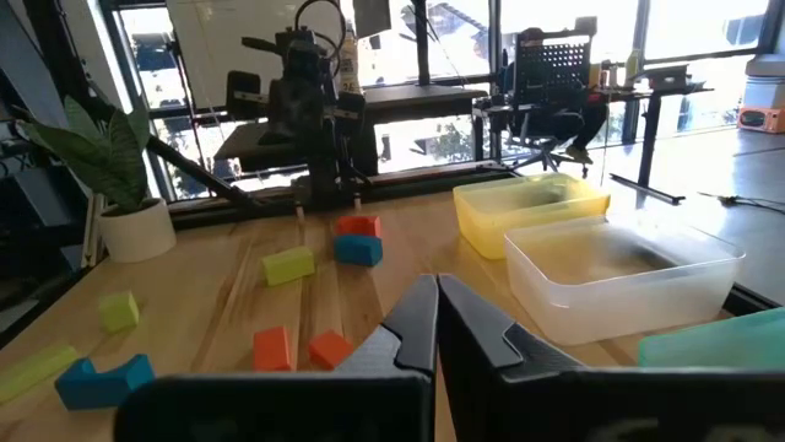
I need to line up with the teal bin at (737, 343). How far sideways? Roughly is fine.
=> right by 0.22 metres
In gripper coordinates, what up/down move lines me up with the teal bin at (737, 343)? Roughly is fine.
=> down by 0.12 metres
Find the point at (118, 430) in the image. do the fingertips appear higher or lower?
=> higher
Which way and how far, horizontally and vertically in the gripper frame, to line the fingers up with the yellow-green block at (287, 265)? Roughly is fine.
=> left by 0.15 metres, down by 0.17 metres
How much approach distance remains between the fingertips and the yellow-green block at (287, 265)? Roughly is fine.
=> 0.36 metres
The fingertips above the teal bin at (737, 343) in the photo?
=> yes
